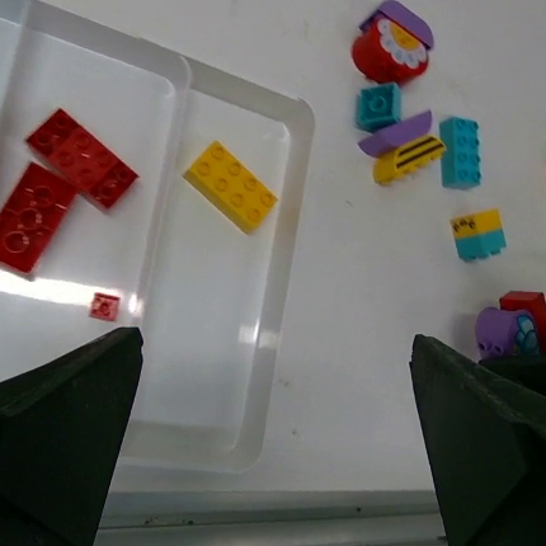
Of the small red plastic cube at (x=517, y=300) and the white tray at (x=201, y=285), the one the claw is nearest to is the white tray.
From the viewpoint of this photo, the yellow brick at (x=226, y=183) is 36 cm away.
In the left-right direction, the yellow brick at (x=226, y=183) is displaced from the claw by 4 cm left.
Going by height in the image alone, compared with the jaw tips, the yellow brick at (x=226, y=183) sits higher.
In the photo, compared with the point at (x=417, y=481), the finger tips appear higher.
